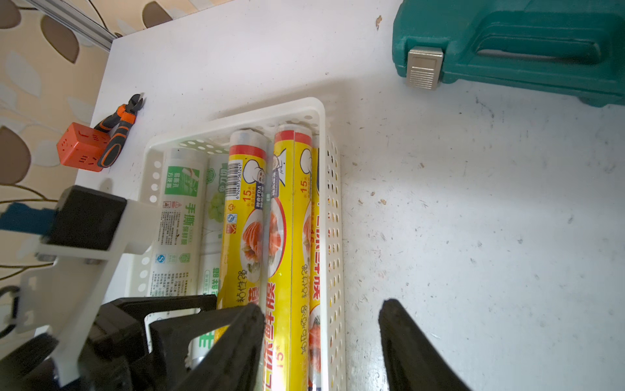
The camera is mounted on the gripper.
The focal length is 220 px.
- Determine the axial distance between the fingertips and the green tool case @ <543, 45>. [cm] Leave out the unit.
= 15.8
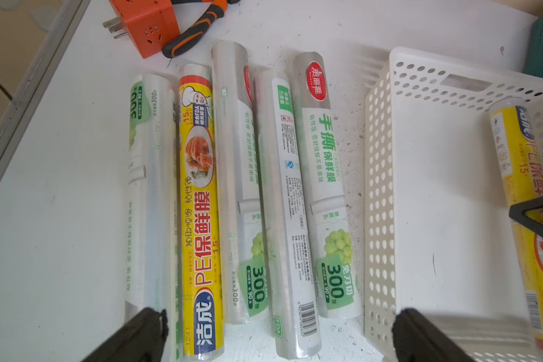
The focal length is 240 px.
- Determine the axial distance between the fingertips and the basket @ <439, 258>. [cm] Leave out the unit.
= 18.7
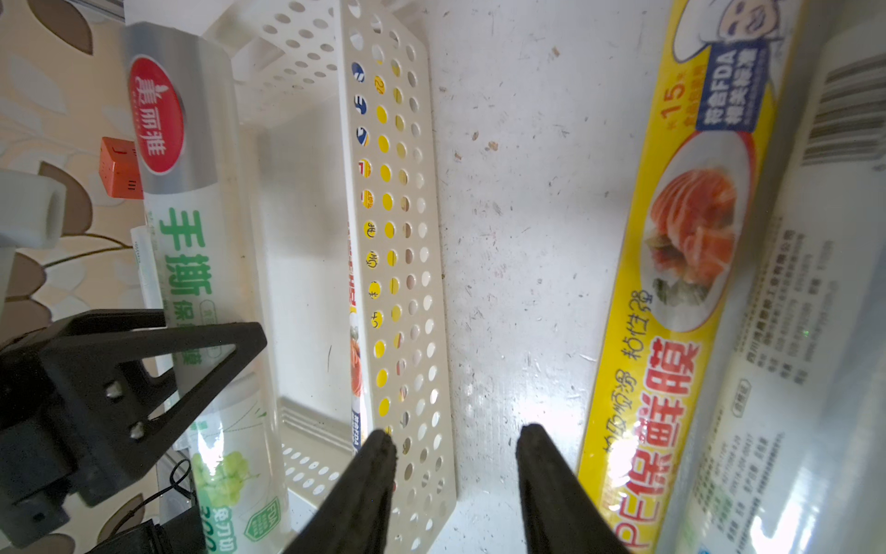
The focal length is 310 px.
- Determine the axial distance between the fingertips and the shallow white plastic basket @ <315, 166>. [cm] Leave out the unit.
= 21.9
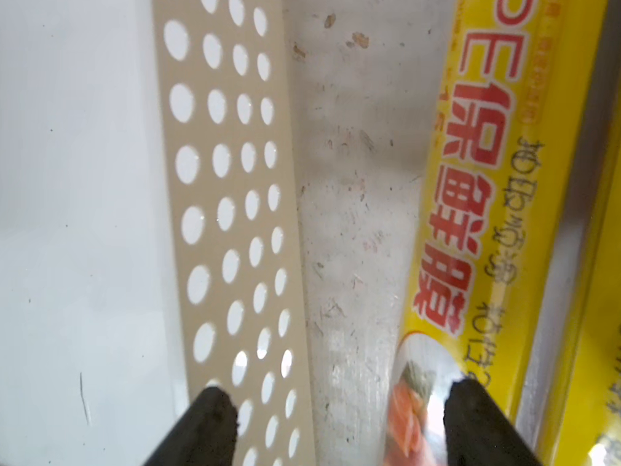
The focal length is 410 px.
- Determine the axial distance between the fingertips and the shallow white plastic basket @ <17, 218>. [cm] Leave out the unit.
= 12.9
